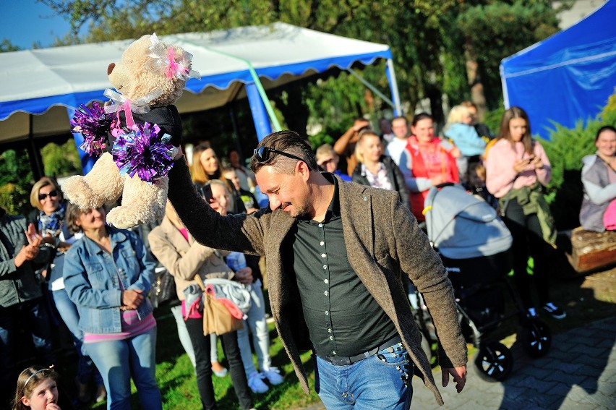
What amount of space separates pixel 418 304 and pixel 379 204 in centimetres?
274

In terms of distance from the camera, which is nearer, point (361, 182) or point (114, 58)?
point (361, 182)

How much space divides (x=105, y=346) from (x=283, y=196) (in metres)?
2.16

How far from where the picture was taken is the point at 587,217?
638 cm

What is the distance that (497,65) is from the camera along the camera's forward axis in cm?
2580

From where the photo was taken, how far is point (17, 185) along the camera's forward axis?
12.6 m

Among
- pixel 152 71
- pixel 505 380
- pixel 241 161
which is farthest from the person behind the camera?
pixel 241 161

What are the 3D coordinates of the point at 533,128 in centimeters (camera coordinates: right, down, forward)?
(578, -197, 1414)

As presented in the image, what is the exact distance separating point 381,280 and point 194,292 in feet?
7.84

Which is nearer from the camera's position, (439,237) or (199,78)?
(199,78)

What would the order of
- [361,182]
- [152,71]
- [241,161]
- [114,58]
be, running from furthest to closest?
1. [241,161]
2. [114,58]
3. [361,182]
4. [152,71]

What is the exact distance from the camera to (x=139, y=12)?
11852 mm

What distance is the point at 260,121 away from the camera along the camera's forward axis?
25.4 feet

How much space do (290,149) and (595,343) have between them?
3.92 metres

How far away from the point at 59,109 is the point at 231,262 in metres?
5.57

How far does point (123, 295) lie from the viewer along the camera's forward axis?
393cm

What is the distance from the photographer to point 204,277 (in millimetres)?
4562

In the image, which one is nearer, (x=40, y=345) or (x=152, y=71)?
(x=152, y=71)

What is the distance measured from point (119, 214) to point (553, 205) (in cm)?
694

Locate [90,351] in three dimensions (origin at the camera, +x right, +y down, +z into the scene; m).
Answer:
(-1.52, 1.03, 3.87)

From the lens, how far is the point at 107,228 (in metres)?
4.23

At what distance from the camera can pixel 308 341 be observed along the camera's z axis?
2.89m

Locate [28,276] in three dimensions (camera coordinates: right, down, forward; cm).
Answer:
(-262, 67, 517)
